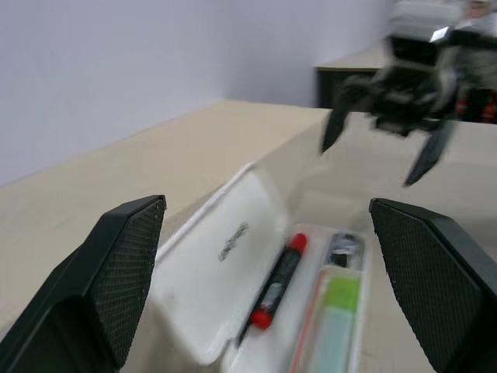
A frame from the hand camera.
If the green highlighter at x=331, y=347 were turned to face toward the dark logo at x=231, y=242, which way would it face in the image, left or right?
left

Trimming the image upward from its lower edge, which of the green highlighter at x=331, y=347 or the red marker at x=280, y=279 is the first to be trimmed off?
the green highlighter

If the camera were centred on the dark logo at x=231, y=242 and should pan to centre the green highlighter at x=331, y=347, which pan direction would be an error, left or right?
left

